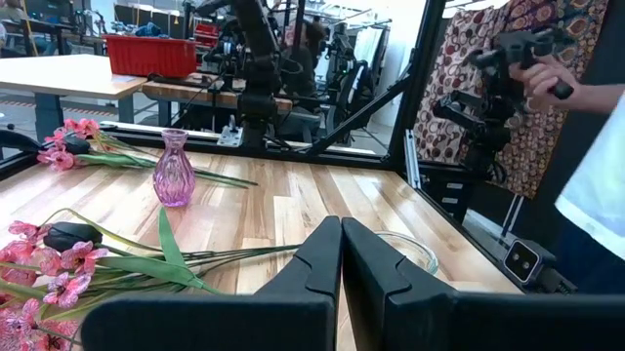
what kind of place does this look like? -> a robotics lab or workshop
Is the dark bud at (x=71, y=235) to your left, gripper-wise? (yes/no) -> Yes.
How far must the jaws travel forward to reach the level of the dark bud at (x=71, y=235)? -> 0.168 meters.
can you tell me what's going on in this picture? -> a black gripper is over a wooden tabletop with pink artificial-looking flowers and a purple glass vase, with robot equipment around it and a person's arm at the right holding a black device.
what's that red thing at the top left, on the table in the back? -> it's a red plastic bin.
